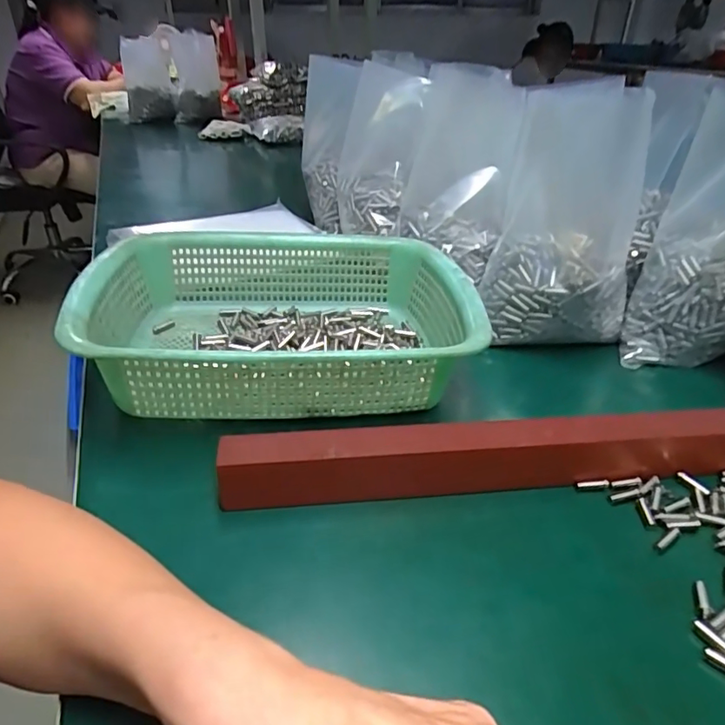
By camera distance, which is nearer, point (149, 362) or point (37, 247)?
point (149, 362)

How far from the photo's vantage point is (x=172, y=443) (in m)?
0.38

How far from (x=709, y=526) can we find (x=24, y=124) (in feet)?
8.00

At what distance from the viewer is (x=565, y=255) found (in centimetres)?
47.7

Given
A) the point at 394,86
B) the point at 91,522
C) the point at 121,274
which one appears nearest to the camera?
the point at 91,522

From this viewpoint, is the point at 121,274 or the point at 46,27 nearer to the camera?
the point at 121,274

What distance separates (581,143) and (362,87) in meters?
0.28

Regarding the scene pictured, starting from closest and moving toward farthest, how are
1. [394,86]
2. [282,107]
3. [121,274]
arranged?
1. [121,274]
2. [394,86]
3. [282,107]

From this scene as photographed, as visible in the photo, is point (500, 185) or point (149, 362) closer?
point (149, 362)

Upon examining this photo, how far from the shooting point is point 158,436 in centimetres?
37.9

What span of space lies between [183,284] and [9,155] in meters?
1.87

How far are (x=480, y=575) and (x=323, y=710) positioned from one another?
157 mm

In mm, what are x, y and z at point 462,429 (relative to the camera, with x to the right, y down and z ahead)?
(63, 43, 337)

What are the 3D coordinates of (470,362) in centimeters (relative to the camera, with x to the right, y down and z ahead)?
(10.4, 0.0, 51.5)

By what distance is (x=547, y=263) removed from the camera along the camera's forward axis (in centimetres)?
46.5

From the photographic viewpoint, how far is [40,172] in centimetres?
194.1

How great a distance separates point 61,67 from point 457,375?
1.92 m

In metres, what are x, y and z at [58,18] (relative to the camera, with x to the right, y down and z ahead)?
(-0.992, -1.123, 1.745)

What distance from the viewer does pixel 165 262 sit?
496 mm

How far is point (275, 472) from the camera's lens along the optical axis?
31.2 centimetres

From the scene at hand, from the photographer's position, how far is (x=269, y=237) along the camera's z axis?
518mm

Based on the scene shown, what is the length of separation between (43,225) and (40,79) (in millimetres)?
628

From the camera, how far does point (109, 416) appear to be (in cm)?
37.6
